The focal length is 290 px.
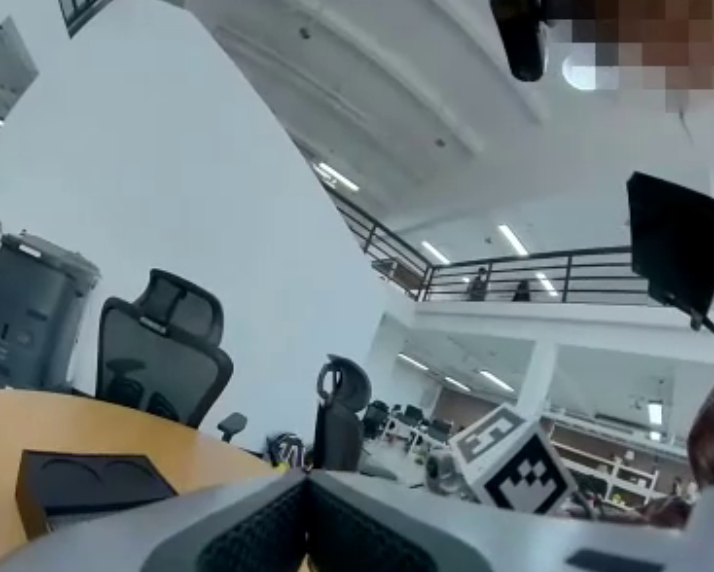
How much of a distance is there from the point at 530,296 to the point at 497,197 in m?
1.997

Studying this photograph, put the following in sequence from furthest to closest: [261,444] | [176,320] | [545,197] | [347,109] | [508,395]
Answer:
[508,395], [347,109], [545,197], [261,444], [176,320]

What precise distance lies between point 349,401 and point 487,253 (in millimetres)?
6783

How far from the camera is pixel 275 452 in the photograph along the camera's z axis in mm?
2682

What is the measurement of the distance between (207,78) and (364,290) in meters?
2.663

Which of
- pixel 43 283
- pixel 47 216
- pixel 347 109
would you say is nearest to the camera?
pixel 43 283

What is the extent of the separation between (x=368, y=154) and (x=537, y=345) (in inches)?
198.82

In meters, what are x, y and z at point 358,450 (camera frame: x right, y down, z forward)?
(0.021, 0.567, 0.927)

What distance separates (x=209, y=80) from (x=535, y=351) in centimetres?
480.0

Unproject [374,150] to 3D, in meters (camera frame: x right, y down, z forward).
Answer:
(0.433, -2.955, 6.289)

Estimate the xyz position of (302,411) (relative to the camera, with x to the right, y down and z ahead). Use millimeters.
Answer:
(-537, 1289, 2792)

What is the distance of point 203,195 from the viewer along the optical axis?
226.1 centimetres

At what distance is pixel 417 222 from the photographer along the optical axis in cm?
679.7

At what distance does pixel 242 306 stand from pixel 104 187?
5.088 feet

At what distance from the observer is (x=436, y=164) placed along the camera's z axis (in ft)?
20.236

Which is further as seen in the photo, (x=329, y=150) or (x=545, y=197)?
(x=329, y=150)

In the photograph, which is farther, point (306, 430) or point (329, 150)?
point (329, 150)

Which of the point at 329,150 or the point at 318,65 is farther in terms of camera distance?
the point at 329,150

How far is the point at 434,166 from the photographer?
20.424ft

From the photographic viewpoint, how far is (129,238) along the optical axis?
1.908 m

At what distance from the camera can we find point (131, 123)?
1915mm

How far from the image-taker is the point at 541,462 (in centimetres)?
16.6

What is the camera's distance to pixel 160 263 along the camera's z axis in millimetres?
2047
